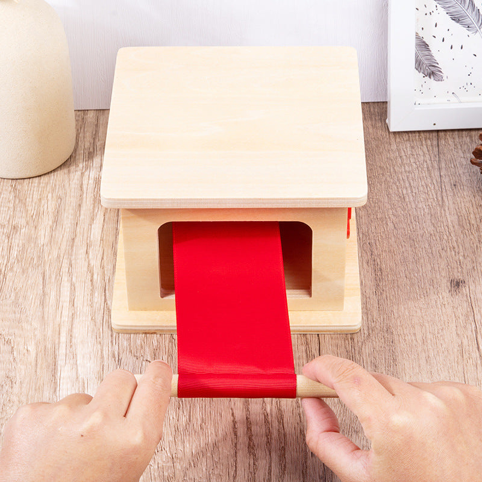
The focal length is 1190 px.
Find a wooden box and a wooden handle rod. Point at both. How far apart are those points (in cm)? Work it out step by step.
Wooden box: at (238, 170), depth ≈ 62.9 cm
Wooden handle rod: at (301, 387), depth ≈ 57.7 cm
Gap across the image ≈ 11.3 cm
Depth gap = 62.9 − 57.7 = 5.2 cm
Total distance = √(gap across the image² + depth gap²) = √(11.3² + 5.2²) = 12.4 cm
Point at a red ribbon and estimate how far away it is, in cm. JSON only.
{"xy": [231, 311], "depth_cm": 62.5}
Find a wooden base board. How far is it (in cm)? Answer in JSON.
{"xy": [296, 318], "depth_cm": 68.4}
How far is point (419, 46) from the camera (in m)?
0.777
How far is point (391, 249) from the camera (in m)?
0.728
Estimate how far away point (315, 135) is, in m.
0.648
